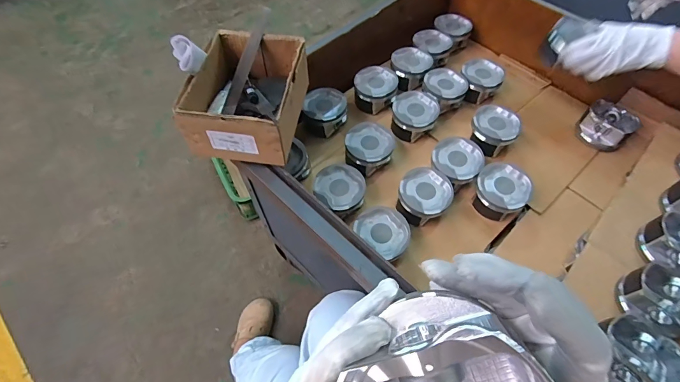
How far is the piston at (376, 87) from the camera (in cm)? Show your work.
Endpoints: (375, 65), (375, 114)
True size ≈ 10.6 cm
Size in pixels = 114 − 65 = 49 px
Focal length ≈ 360 px
Depth = focal length × true size / size in pixels = 360 × 10.6 / 49 = 77.9 cm
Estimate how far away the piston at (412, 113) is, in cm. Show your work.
Endpoints: (412, 90), (412, 143)
True size ≈ 10.8 cm
Size in pixels = 143 − 90 = 53 px
Depth = focal length × true size / size in pixels = 360 × 10.8 / 53 = 73.4 cm
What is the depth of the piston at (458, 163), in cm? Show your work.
Endpoints: (438, 142), (474, 178)
True size ≈ 9.6 cm
Size in pixels = √((474 − 438)² + (178 − 142)²) = 51 px
Depth = focal length × true size / size in pixels = 360 × 9.6 / 51 = 67.8 cm
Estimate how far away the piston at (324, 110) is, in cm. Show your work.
Endpoints: (324, 87), (324, 138)
True size ≈ 10.6 cm
Size in pixels = 138 − 87 = 51 px
Depth = focal length × true size / size in pixels = 360 × 10.6 / 51 = 74.8 cm
